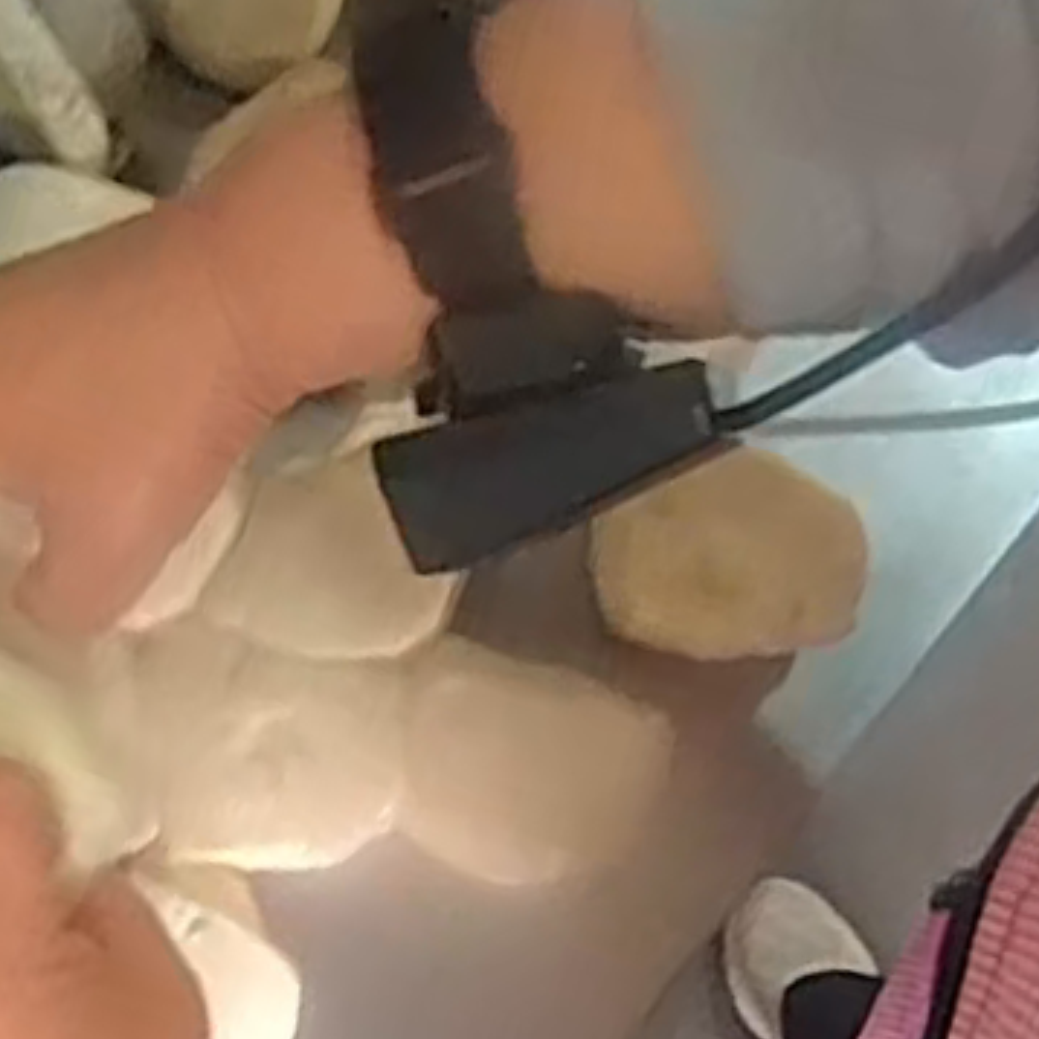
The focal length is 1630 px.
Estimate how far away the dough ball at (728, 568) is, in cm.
43.8
